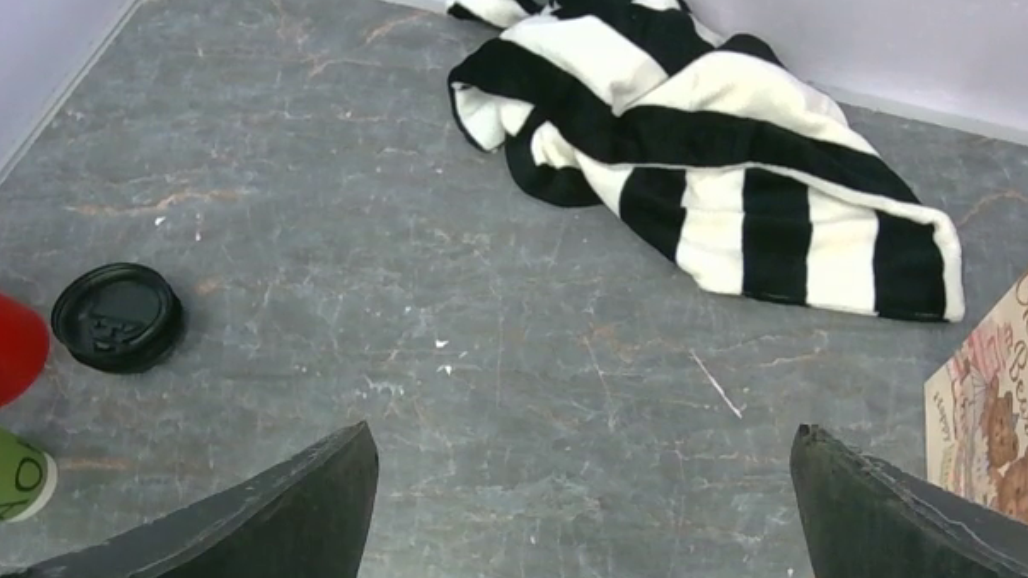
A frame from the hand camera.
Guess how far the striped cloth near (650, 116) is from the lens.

around 64.0 cm

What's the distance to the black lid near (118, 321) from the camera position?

around 62.1 cm

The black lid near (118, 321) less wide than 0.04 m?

no

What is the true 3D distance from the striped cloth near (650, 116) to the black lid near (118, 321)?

around 48.7 cm

